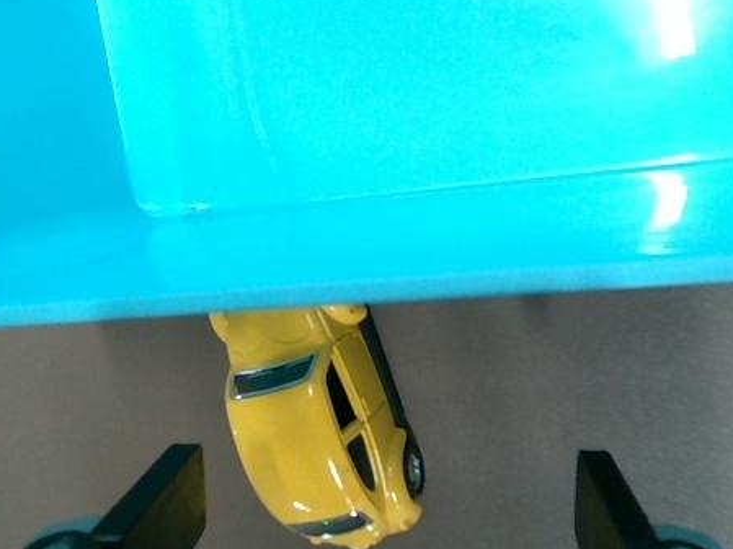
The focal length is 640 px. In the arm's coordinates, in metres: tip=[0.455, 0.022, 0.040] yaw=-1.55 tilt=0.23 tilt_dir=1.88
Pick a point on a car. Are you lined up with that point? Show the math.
Car: pixel (330, 455)
Going straight down, the gripper lands at: (433, 407)
Offset right in the image ≈ -0.023 m
Offset up in the image ≈ -0.003 m
Image right, in the arm's axes = (cos(yaw), sin(yaw)) = (cos(-1.55), sin(-1.55)) = (0.021, -1.000)
Image up, in the arm's axes = (-sin(yaw), cos(yaw)) = (1.000, 0.021)
Move = offset right × image right + offset up × image up = -0.023 × (0.021, -1.000) + (-0.003) × (1.000, 0.021) = (-0.003, 0.023) m
Target = tip + move = (0.455, 0.022) + (-0.003, 0.023) = (0.452, 0.045) m
Length of the move = √((-0.003)² + 0.023²) = 0.023 m
Lined up (within 0.02 m)? 0.023 ≥ 0.02, so no
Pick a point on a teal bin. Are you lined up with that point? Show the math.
Teal bin: pixel (221, 75)
Going straight down, the gripper lands at: (433, 407)
Offset right in the image ≈ -0.069 m
Offset up in the image ≈ 0.110 m
Image right, in the arm's axes = (cos(yaw), sin(yaw)) = (cos(-1.55), sin(-1.55)) = (0.021, -1.000)
Image up, in the arm's axes = (-sin(yaw), cos(yaw)) = (1.000, 0.021)
Move = offset right × image right + offset up × image up = -0.069 × (0.021, -1.000) + 0.110 × (1.000, 0.021) = (0.109, 0.071) m
Target = tip + move = (0.455, 0.022) + (0.109, 0.071) = (0.564, 0.093) m
Length of the move = √(0.109² + 0.071²) = 0.130 m
Lined up (within 0.02 m)? 0.130 ≥ 0.02, so no
